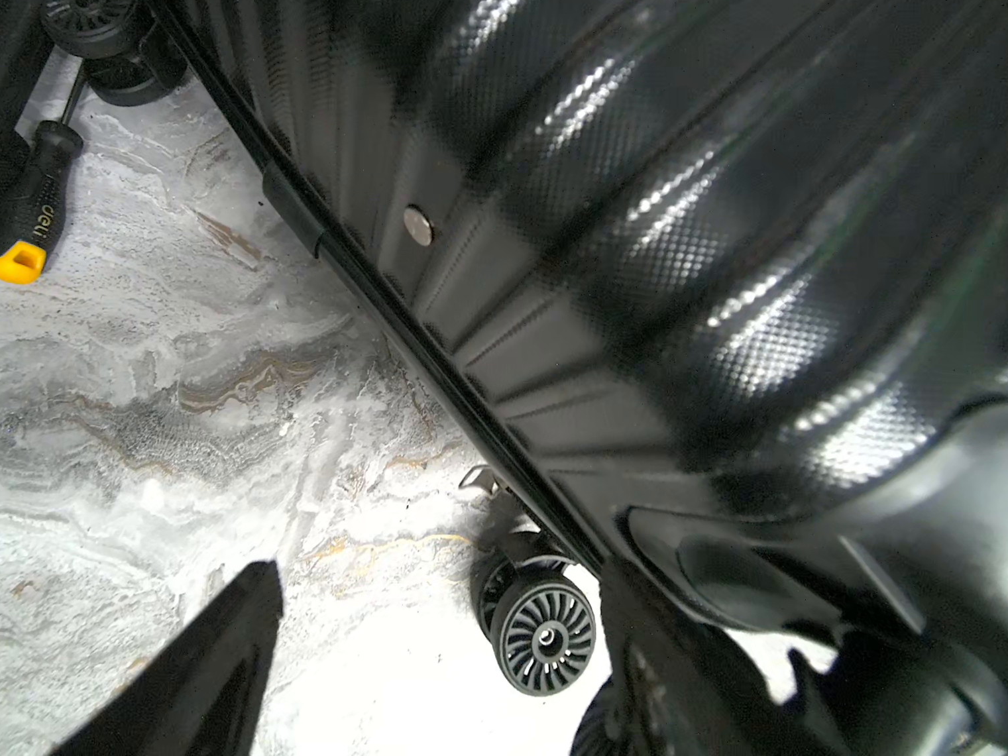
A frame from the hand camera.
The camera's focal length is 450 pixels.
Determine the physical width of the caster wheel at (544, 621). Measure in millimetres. 55 mm
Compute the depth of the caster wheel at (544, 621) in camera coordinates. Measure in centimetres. 22.1 cm
